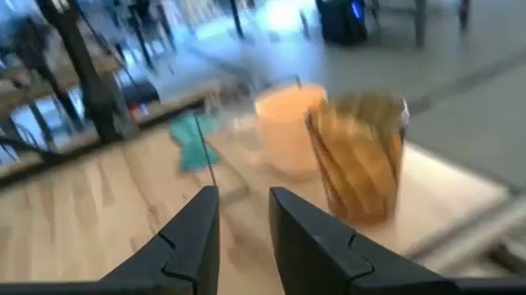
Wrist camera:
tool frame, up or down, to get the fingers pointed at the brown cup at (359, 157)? Down.
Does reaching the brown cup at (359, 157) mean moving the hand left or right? Right.
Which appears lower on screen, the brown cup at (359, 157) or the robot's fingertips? The robot's fingertips.
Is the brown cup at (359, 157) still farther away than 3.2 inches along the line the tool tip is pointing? Yes.
